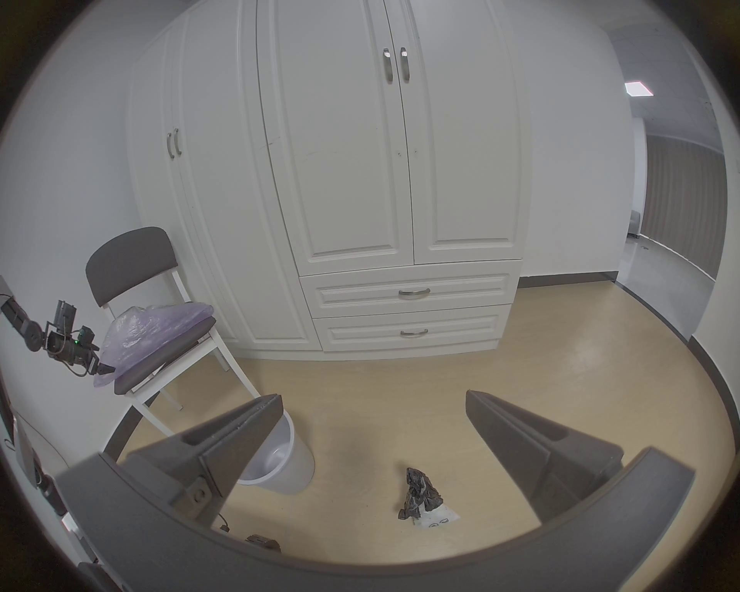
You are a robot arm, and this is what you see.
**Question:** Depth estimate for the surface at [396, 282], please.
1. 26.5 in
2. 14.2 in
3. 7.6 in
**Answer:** 1

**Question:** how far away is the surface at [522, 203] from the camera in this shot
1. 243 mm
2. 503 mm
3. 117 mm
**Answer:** 2

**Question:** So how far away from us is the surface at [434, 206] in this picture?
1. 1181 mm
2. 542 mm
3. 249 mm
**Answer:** 2

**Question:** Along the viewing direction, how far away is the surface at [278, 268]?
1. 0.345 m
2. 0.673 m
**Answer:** 2

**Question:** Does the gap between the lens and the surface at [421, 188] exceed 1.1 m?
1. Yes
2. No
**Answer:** 2

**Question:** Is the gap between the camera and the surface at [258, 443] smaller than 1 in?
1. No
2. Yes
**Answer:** 1

